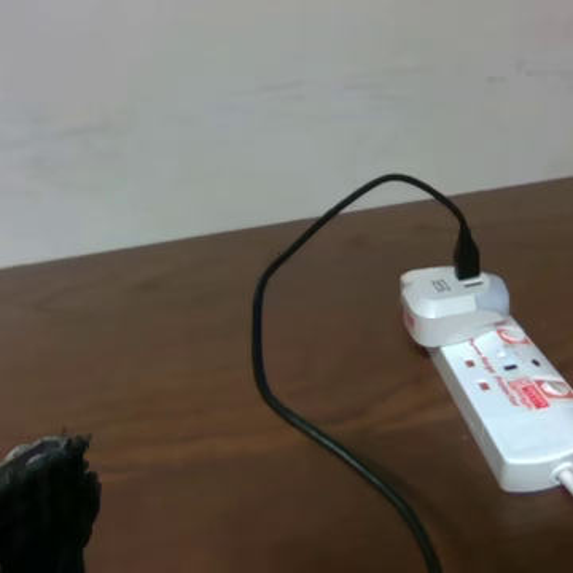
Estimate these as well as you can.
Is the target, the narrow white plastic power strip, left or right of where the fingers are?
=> right
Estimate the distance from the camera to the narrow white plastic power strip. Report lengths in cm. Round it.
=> 28
